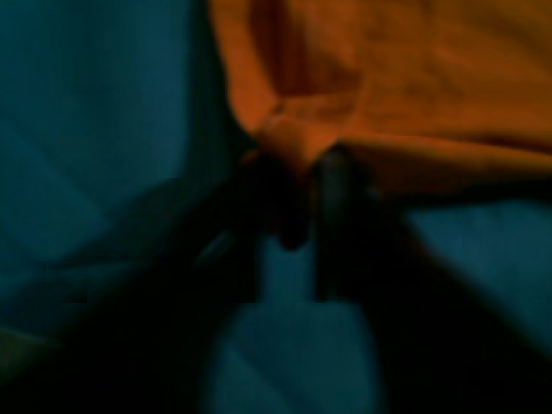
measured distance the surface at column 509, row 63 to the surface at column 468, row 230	2.6 inches
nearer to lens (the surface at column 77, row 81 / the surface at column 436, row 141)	The surface at column 436, row 141
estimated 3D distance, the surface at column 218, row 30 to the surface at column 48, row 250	4.2 inches
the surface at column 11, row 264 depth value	5.6 inches
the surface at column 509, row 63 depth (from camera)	5.0 inches
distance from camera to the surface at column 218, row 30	5.4 inches
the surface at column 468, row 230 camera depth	5.1 inches
